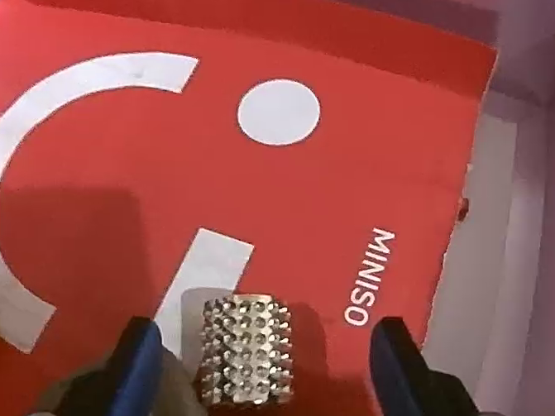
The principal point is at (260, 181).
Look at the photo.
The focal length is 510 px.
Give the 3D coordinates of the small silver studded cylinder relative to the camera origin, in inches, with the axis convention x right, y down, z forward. (-0.2, 1.7, 5.0)
